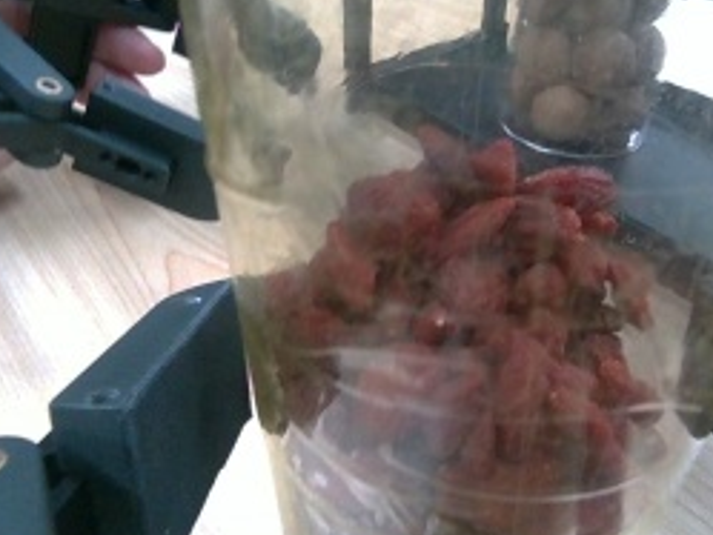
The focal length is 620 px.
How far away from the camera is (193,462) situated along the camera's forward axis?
0.274 ft

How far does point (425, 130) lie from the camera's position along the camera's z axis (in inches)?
2.48

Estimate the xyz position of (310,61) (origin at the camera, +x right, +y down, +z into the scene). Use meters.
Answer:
(-0.005, -0.021, 0.065)

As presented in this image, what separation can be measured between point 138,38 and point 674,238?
0.228 meters

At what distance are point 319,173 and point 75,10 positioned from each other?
174 mm

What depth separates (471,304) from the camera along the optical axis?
0.217 feet

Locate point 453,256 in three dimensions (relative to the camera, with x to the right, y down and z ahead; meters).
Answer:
(0.010, -0.001, 0.065)

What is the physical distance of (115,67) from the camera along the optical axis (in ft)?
0.800

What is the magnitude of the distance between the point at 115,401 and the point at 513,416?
0.144ft

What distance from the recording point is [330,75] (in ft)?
0.212

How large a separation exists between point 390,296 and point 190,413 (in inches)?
1.27

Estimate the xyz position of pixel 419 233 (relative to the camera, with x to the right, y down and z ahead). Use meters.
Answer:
(0.007, -0.004, 0.066)

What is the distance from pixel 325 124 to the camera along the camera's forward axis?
6.7 centimetres

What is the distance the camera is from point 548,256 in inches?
2.47

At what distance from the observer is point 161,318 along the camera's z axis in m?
0.087

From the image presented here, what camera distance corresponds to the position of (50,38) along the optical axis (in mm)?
220
